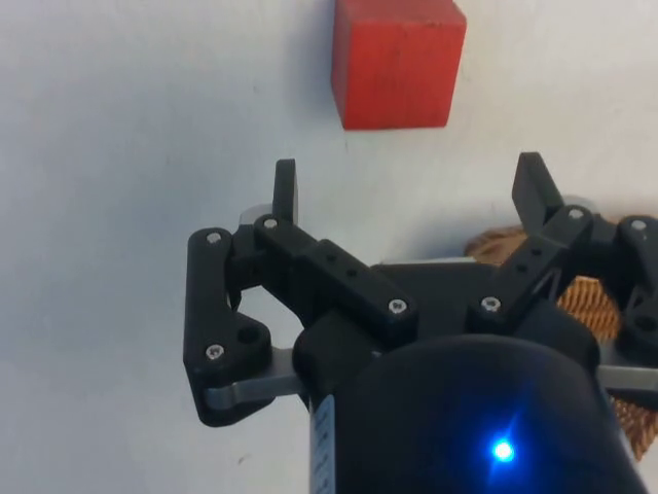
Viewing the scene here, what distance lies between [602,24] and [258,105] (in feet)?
0.587

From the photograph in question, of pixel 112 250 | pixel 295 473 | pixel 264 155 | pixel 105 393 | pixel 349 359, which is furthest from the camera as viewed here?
pixel 295 473

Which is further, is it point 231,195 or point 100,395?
point 100,395

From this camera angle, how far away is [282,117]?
1.091 feet

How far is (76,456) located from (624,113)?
46.7 cm

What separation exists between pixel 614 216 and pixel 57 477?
1.555 ft

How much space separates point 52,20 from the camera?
0.289m

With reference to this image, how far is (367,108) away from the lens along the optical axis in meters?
0.282

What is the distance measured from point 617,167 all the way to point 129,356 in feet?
1.119

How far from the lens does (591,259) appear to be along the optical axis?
0.175m

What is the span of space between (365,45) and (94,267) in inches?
8.71

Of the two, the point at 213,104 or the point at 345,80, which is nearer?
the point at 345,80

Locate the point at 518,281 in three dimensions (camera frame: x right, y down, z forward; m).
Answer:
(0.041, 0.005, 0.138)

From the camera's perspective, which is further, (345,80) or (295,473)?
(295,473)

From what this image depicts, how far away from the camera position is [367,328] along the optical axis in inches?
5.46

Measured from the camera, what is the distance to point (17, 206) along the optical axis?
1.151 ft

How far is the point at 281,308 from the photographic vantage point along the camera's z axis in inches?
16.63

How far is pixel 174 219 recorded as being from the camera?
0.368 m

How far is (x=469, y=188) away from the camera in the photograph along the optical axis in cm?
37.5

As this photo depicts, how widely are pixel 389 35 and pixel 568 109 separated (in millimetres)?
138

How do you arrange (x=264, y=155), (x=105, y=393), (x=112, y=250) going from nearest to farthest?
(x=264, y=155) → (x=112, y=250) → (x=105, y=393)

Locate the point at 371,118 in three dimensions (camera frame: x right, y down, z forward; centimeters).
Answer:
(1.9, -6.4, 28.6)

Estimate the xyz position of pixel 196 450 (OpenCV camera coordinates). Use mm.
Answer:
(-111, 159, 521)
